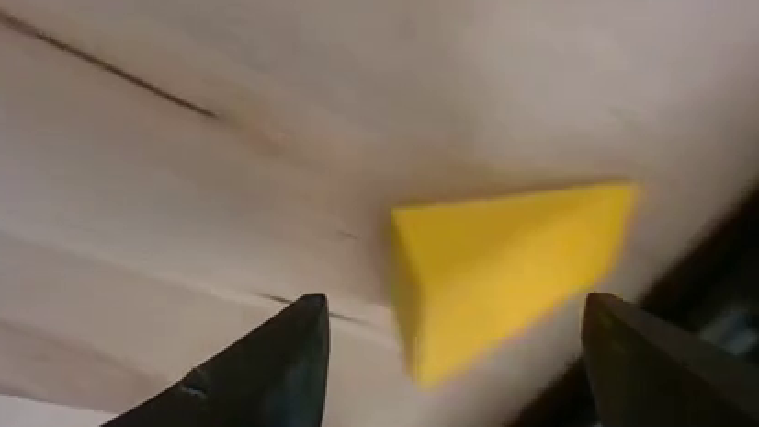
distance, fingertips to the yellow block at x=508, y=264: 2.3 cm
